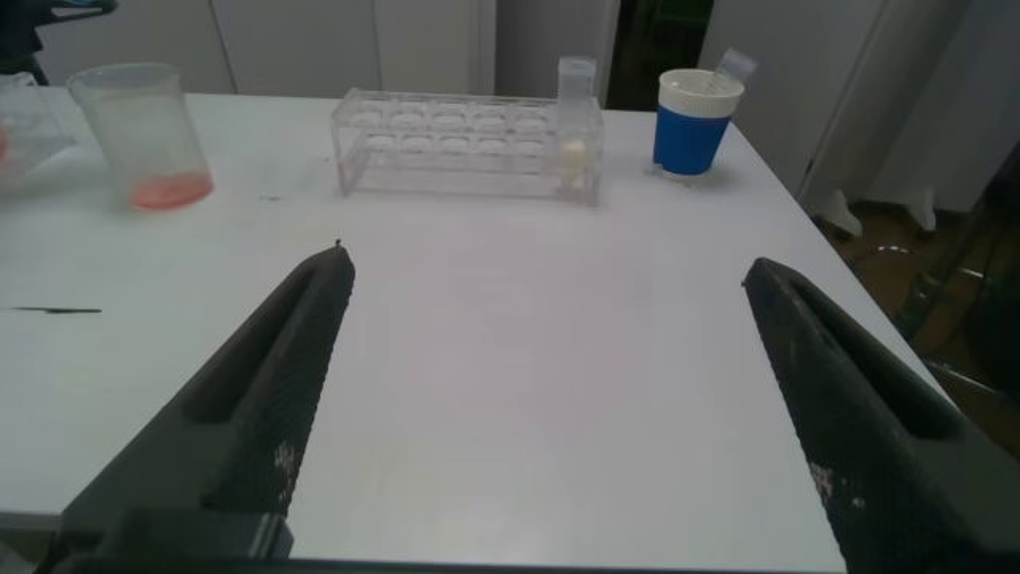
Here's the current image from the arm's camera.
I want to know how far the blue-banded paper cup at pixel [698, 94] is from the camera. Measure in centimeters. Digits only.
46.0

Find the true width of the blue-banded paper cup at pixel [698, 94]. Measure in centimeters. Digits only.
6.3

